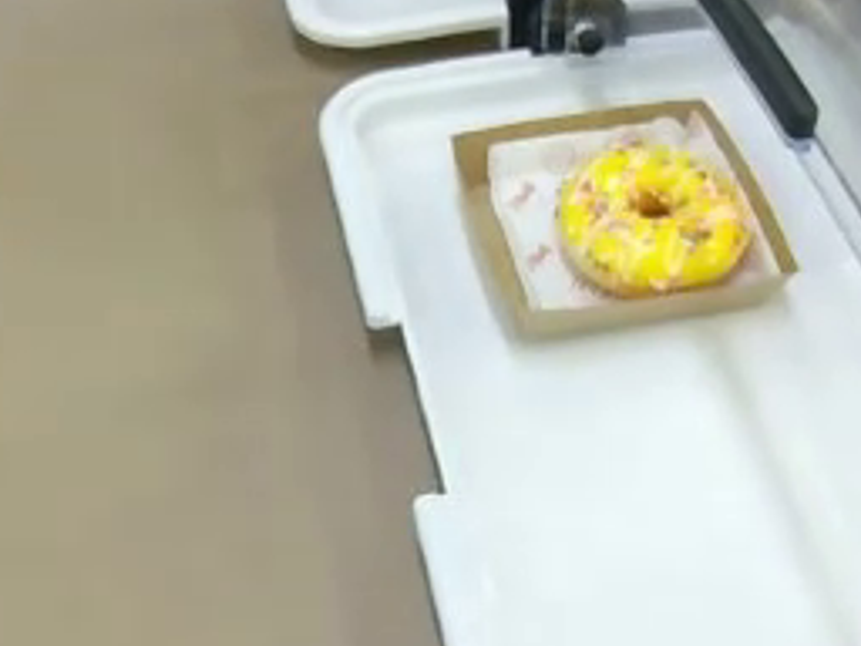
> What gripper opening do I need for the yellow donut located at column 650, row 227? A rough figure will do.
9 centimetres
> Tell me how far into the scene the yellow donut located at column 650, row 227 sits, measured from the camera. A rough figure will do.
57 centimetres
